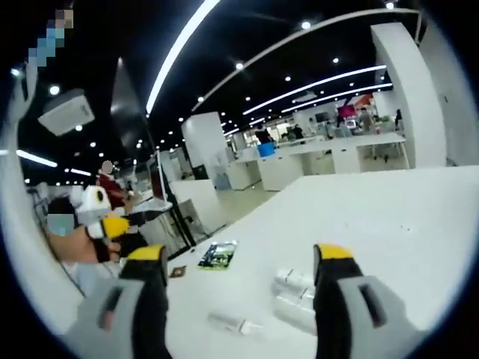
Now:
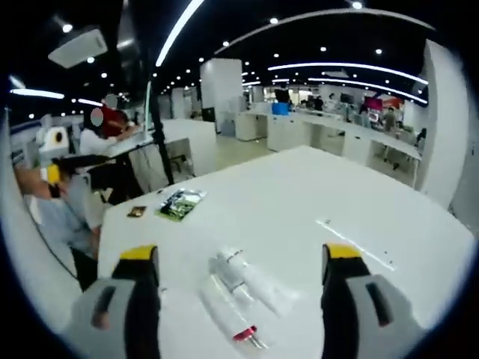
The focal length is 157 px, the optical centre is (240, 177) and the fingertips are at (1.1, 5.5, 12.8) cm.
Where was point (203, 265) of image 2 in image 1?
[266, 292]
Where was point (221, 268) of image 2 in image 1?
[284, 286]
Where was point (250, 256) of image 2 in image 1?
[301, 270]
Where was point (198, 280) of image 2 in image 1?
[267, 304]
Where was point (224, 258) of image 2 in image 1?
[282, 279]
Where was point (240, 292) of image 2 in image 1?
[306, 297]
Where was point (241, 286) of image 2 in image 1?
[305, 292]
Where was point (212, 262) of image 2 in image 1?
[273, 287]
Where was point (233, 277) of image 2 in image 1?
[297, 289]
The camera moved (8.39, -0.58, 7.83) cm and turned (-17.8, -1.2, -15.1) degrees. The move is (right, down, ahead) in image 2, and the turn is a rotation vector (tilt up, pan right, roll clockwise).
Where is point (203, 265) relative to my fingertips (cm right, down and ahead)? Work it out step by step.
In image 1: (266, 292)
Lens distortion: too large to triangulate
Depth ≈ 28.2 cm
Right of the camera ≈ -7.7 cm
Down from the camera ≈ 18.1 cm
Offset = (right, down, depth) − fingertips = (-7.7, 18.1, 28.2) − (1.1, 5.5, 12.8) = (-8.8, 12.6, 15.4) cm
Would the fingertips close on that exact spot? no
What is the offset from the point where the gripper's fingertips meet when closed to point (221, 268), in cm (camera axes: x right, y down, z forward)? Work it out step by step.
In image 1: (284, 286)
Lens distortion: too large to triangulate
Depth ≈ 25.1 cm
Right of the camera ≈ -3.4 cm
Down from the camera ≈ 16.5 cm
Offset = (right, down, depth) − fingertips = (-3.4, 16.5, 25.1) − (1.1, 5.5, 12.8) = (-4.5, 11.0, 12.3) cm
Would the fingertips close on that exact spot? no
